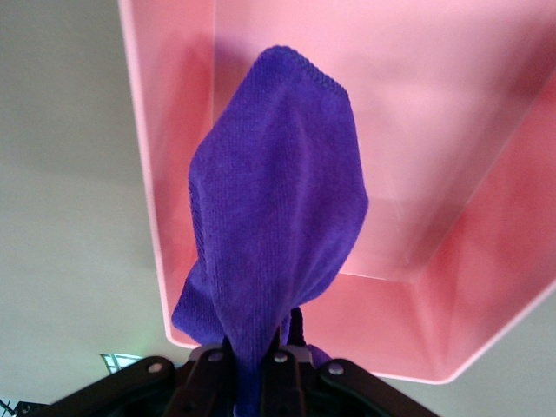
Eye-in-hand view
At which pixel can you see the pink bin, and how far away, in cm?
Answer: [452, 174], 27 centimetres
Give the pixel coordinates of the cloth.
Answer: [278, 208]
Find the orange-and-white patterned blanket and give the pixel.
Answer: I can't see the orange-and-white patterned blanket here.
